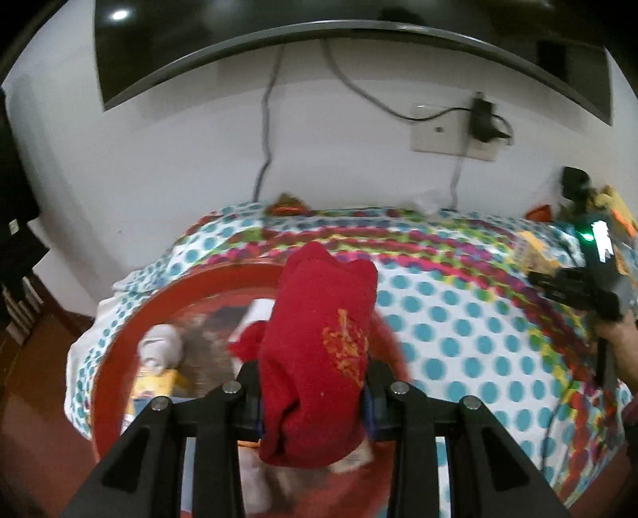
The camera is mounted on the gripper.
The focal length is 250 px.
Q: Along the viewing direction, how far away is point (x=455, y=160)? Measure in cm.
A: 34.7 centimeters
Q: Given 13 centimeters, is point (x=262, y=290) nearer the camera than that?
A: No
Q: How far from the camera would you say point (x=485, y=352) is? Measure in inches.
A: 8.2 inches
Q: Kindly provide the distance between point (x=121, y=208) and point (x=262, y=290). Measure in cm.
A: 50.8 centimeters
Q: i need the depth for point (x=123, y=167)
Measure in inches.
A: 15.5 inches
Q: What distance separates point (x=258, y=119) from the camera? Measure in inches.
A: 13.4 inches
